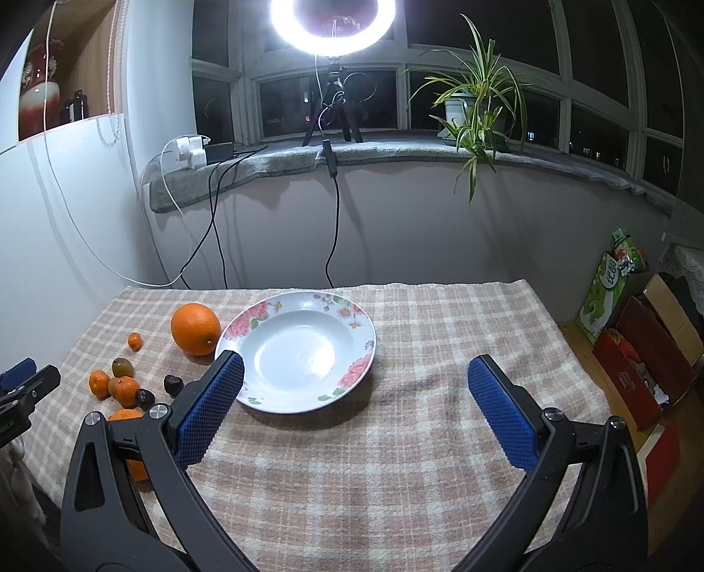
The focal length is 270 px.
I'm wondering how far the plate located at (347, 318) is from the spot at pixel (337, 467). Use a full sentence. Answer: distance from the spot at pixel (337, 467) to the plate located at (347, 318) is roughly 17.3 centimetres
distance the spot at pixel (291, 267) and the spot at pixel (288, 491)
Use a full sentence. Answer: The distance of the spot at pixel (291, 267) from the spot at pixel (288, 491) is about 46.7 centimetres.
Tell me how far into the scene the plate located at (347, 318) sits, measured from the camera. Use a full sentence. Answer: The distance from the camera to the plate located at (347, 318) is 32.0 centimetres.
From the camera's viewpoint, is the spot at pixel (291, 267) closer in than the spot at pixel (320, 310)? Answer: No.
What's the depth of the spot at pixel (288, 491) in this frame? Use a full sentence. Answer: The camera is separated from the spot at pixel (288, 491) by 16.6 centimetres.
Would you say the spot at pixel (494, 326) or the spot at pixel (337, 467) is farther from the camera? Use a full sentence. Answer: As for the spot at pixel (494, 326) and the spot at pixel (337, 467), the farther away is the spot at pixel (494, 326).
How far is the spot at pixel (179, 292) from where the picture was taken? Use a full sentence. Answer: In this image, the depth of the spot at pixel (179, 292) is roughly 42.3 centimetres.
